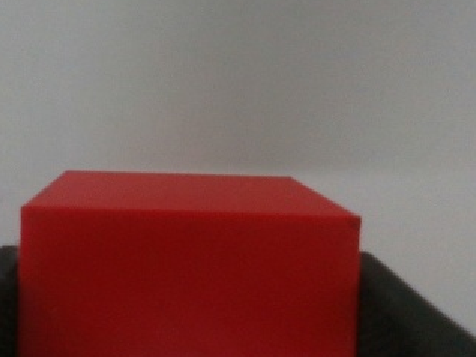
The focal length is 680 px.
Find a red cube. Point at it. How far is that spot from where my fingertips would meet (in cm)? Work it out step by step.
Where the fingertips would meet: at (179, 299), depth: about 11.9 cm
Red cube: at (189, 269), depth: about 10.5 cm
Forward = object depth - fingertip depth = 10.5 - 11.9 = -1.4 cm
Right of the fingertips: about 0.1 cm
Down from the fingertips: about -0.8 cm
Distance = sqrt(forward^2 + right^2 + down^2) = sqrt((-1.4)^2 + 0.1^2 + (-0.8)^2) = 1.6 cm
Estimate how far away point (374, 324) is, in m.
0.097
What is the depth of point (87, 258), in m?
0.105
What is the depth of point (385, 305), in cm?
9.5
